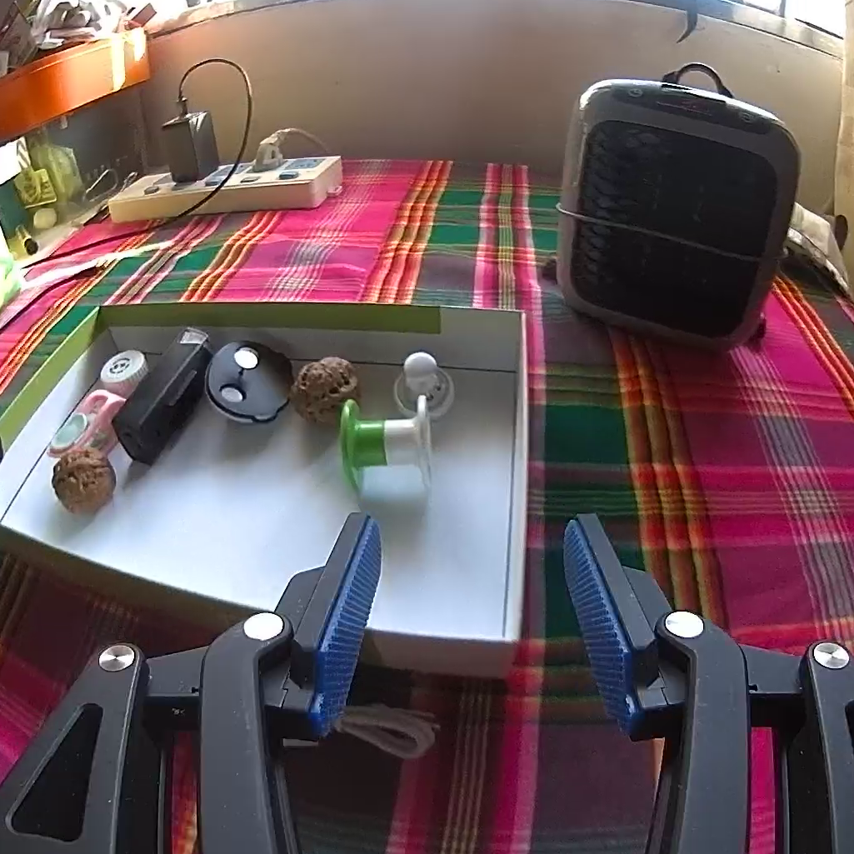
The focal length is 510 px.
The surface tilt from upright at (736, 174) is 6 deg.
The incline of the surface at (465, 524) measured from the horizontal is 3 deg.
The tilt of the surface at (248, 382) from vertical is 60 deg.
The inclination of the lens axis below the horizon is 46 deg.
